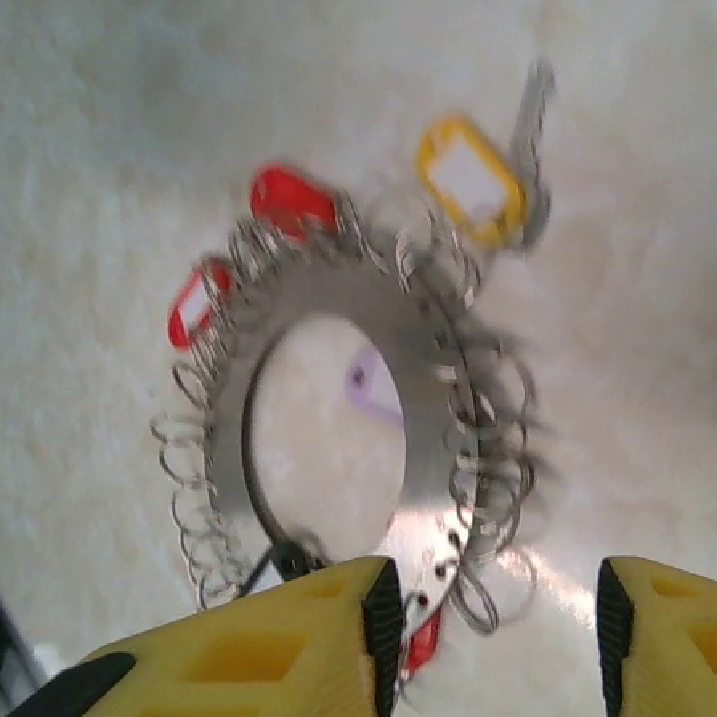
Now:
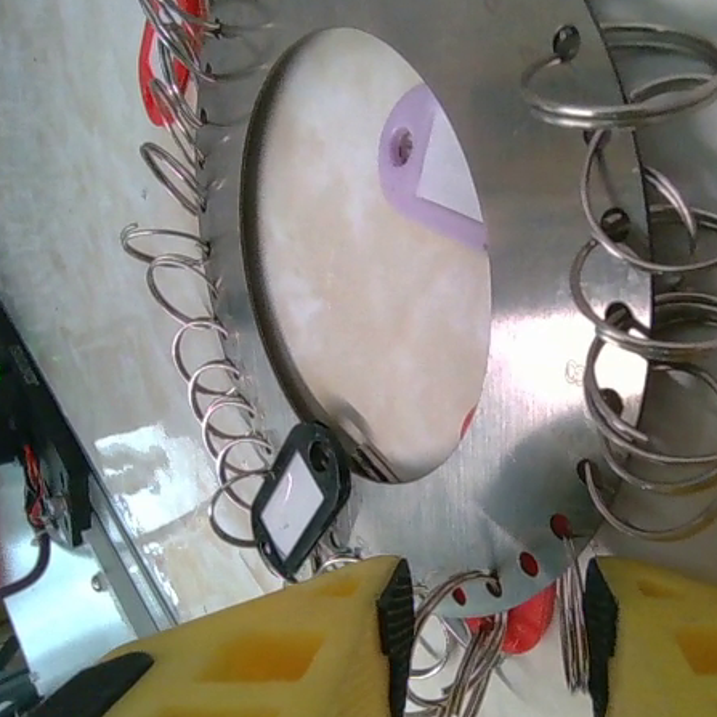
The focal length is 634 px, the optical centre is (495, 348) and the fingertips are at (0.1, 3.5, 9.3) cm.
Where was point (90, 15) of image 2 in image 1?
[128, 278]
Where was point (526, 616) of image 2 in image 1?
[420, 642]
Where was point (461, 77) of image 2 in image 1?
[393, 346]
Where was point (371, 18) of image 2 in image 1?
[345, 309]
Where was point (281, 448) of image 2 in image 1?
[256, 565]
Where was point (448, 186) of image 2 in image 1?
[384, 398]
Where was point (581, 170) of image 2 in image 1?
[448, 392]
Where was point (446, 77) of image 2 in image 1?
[386, 344]
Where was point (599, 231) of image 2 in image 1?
[455, 416]
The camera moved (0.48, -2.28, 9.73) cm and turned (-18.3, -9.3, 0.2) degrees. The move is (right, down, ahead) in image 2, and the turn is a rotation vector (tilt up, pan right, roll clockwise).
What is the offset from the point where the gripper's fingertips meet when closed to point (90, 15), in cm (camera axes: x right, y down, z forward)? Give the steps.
In image 1: (128, 278)
Lens distortion: small
Corrected for the turn = (128, 278) rotated by (18.3, 9.3, -0.2) degrees = (230, 73)
Shift in x = 230 - 90 = 140 px
Pixels from centre = 230 - 495 = -265 px
Depth = (focal length · move right - pixels from centre · move ahead) / shift = (634 · 0.48 - (-265) · 9.73) / 140 = (304.32 - (-2578.45)) / 140 = 2882.77 / 140 = 20.6 cm
Right of the camera ≈ -13.4 cm
Down from the camera ≈ -11.0 cm
From the fingertips = (right, down, depth) - fingertips = (-13.4, -11.0, 20.6) - (0.1, 3.5, 9.3) = (-13.5, -14.5, 11.3) cm
Between the fingers? no
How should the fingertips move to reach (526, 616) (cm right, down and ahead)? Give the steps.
In image 1: (420, 642)
Lens distortion: small
Corrected for the turn = (420, 642) rotated by (18.3, 9.3, -0.2) degrees = (527, 420)
Shift in y = 420 - 616 = -196 px
Pixels from centre = 420 - 348 = 72 px
Depth = (focal length · move down - pixels from centre · move ahead) / shift = (634 · (-2.28) - 72 · 9.73) / (-196) = (-1445.52 - 700.56) / (-196) = -2146.08 / (-196) = 10.9 cm
Right of the camera = (x - centre x) · depth / focal length = (526 - 495) · 10.9 / 634 = 0.5 cm
Down from the camera = (y - centre y) · depth / focal length = (616 - 348) · 10.9 / 634 = 4.6 cm
From the fingertips = (right, down, depth) - fingertips = (0.5, 4.6, 10.9) - (0.1, 3.5, 9.3) = (0.4, 1.1, 1.6) cm
Between the fingers? maybe
